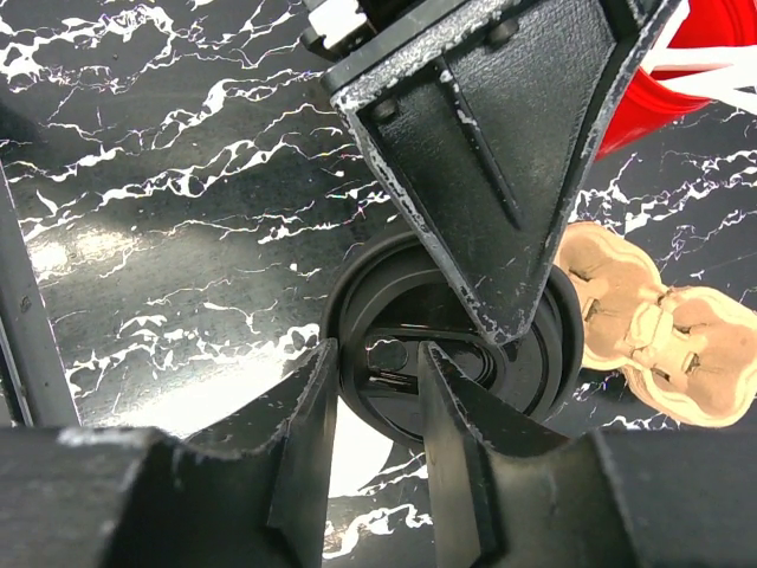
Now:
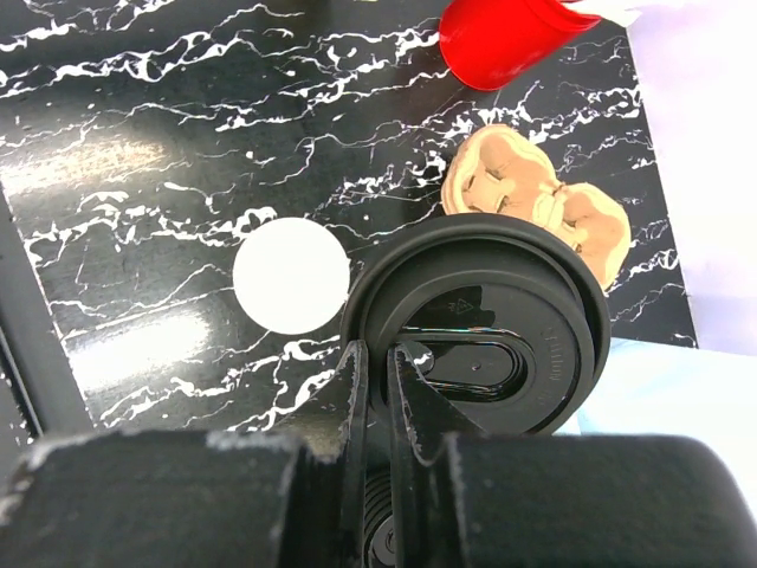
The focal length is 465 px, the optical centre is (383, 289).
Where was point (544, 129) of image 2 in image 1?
[645, 210]
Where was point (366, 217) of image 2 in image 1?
hidden
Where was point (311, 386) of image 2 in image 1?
[360, 527]
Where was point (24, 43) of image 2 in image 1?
[74, 171]
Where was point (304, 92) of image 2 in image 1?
[354, 193]
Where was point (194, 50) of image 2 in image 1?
[237, 160]
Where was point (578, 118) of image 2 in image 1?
[690, 193]
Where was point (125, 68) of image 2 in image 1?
[168, 185]
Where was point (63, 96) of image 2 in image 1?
[108, 220]
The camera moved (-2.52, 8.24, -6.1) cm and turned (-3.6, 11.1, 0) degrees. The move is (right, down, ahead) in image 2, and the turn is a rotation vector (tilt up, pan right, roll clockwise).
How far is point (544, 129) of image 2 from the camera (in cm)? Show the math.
Same point in image 1: (645, 210)
Lens distortion: small
Without the rotation = (645, 210) rotated by (3.6, -11.1, 0) degrees = (539, 187)
Parallax in y = 187 - 129 = 58 px
Pixels from centre = 187 - 289 = -102 px
Depth = (focal length * move down - pixels from centre * move ahead) / parallax = (465 * 8.24 - (-102) * (-6.1)) / 58 = (3831.6 - 622.2) / 58 = 3209.4 / 58 = 55.3 cm
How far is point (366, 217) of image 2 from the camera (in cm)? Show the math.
Same point in image 1: hidden, so can't triangulate
Estimated depth ~ 47.1 cm
